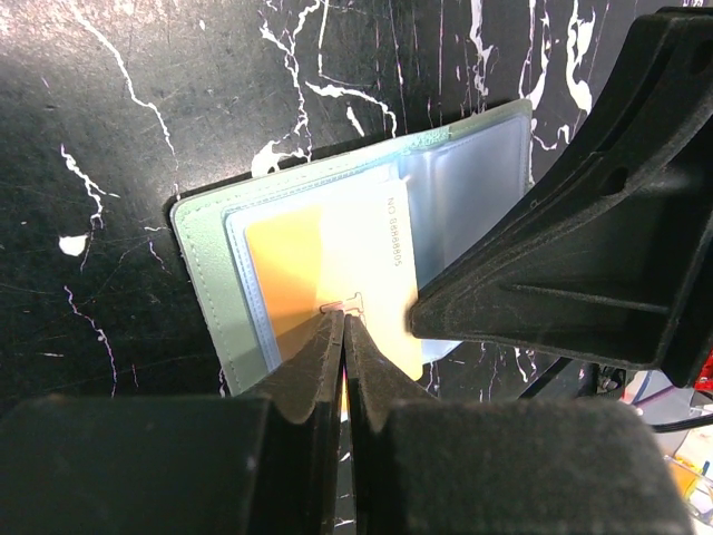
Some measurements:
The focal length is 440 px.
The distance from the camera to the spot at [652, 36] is 122 mm.
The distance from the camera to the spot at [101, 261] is 112 mm.
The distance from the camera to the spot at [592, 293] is 138 mm.
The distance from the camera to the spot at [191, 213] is 120 mm.
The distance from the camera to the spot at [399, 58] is 148 mm.
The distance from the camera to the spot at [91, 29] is 97 mm.
